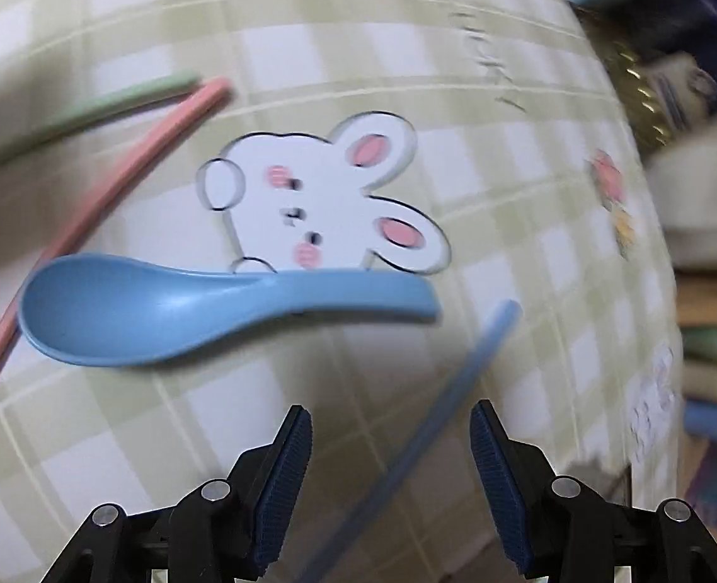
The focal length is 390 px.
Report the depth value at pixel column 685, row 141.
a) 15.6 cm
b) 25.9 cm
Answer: b) 25.9 cm
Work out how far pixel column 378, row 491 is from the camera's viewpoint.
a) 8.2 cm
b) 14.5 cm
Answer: b) 14.5 cm
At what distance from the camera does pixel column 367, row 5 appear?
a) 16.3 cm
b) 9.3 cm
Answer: a) 16.3 cm
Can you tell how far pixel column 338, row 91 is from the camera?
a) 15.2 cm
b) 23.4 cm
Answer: a) 15.2 cm
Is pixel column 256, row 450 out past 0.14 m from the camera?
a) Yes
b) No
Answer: b) No
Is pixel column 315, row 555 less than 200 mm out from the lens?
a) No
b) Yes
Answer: b) Yes
